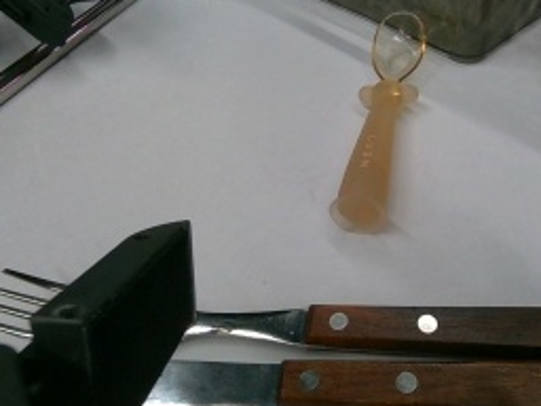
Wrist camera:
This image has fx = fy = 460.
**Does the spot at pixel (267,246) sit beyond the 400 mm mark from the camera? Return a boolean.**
false

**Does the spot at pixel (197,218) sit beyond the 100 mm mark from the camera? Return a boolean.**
true

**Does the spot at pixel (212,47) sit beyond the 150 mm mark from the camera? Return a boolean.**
true

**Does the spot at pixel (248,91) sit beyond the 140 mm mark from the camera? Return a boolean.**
true

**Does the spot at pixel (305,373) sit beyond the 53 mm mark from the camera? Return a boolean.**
true

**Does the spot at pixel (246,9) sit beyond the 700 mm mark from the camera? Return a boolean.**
false

